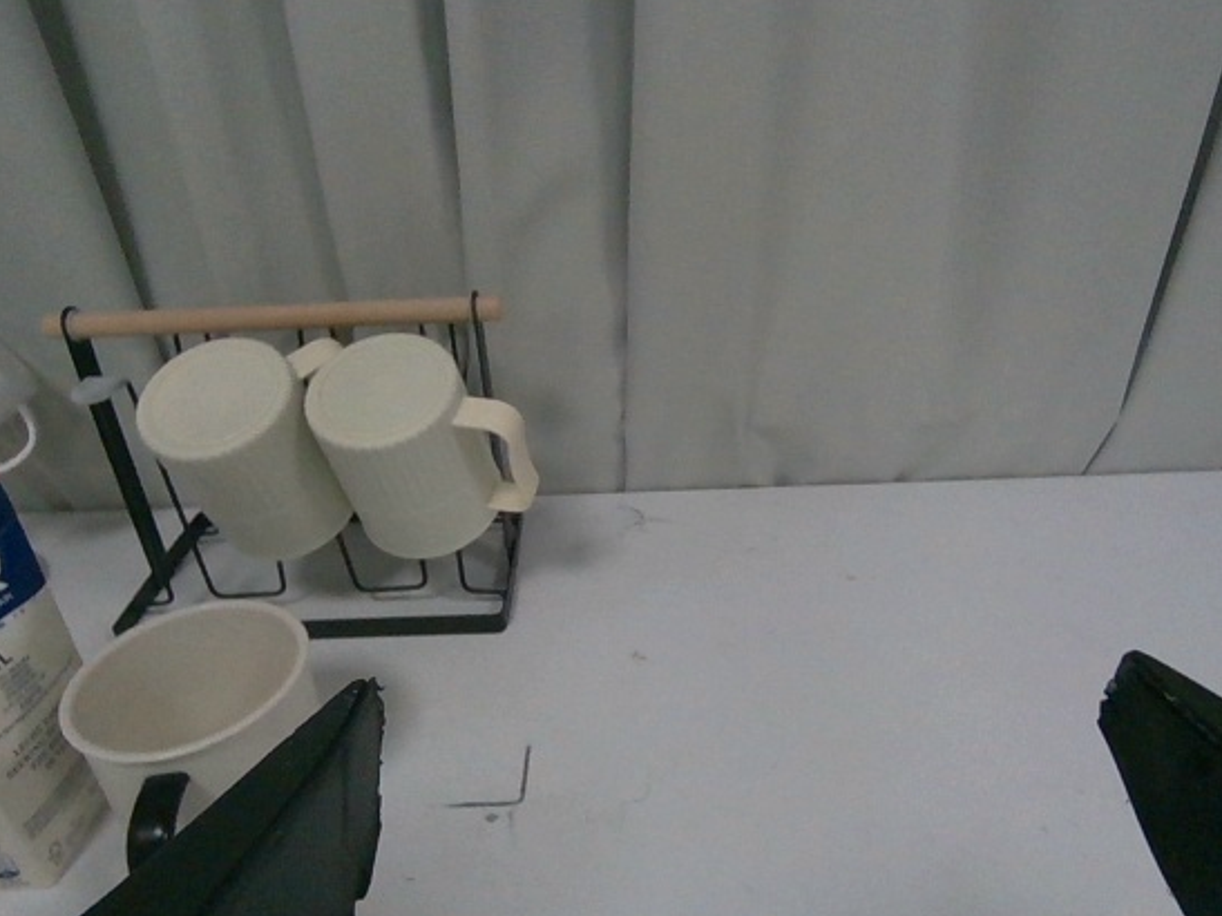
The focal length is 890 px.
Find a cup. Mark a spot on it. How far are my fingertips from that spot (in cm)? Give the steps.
Where the fingertips would meet: at (705, 686), depth ≈ 10.0 cm
Cup: at (403, 436), depth ≈ 40.8 cm
Forward = object depth − fingertip depth = 40.8 − 10.0 = 30.8 cm
Right of the fingertips ≈ -11.4 cm
Down from the fingertips ≈ -4.5 cm
Total distance = √(forward² + right² + down²) = √(30.8² + (-11.4)² + (-4.5)²) = 33.1 cm
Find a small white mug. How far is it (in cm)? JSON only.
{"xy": [195, 693], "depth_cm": 41.2}
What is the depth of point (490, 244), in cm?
50.0
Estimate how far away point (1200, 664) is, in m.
0.472
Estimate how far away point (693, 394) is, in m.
0.576
